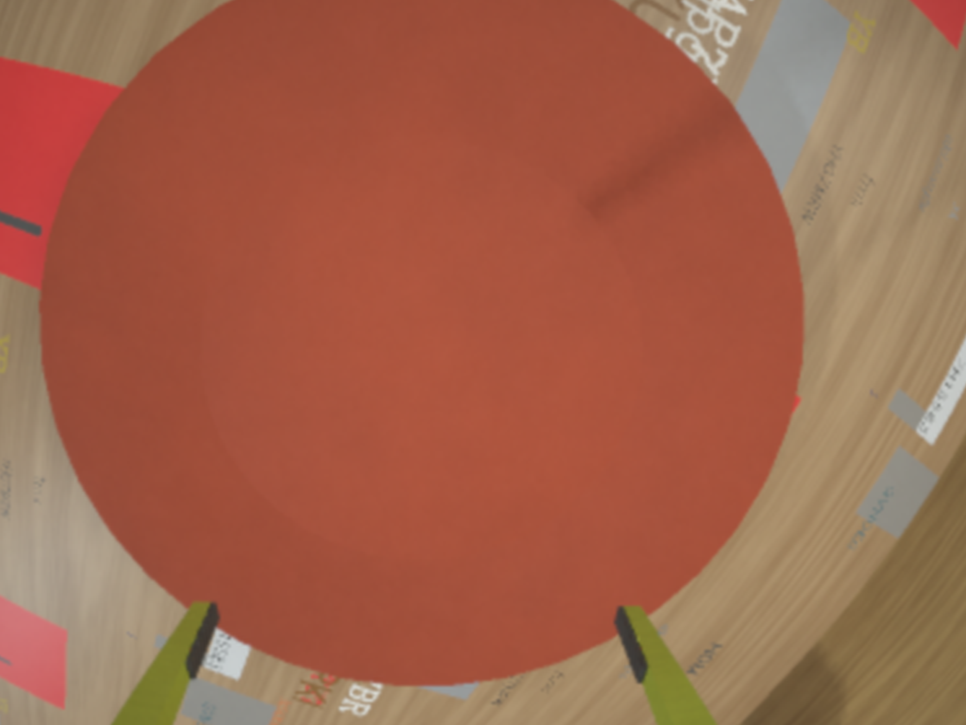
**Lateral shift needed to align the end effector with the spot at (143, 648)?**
13.1 centimeters left, roughly.

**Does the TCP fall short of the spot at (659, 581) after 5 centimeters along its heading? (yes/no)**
yes

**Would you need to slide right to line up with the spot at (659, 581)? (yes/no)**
yes

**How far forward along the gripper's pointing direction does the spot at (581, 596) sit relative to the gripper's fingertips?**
Approximately 7.2 centimeters.

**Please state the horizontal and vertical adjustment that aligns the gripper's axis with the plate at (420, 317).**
Shift it 0.1 centimeters right and 4.9 centimeters up.

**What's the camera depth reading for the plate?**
The depth is 18.3 centimeters.

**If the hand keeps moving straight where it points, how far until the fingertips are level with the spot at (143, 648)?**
The spot at (143, 648) is 8.8 centimeters ahead.

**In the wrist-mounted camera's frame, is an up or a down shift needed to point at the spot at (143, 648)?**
Go down.

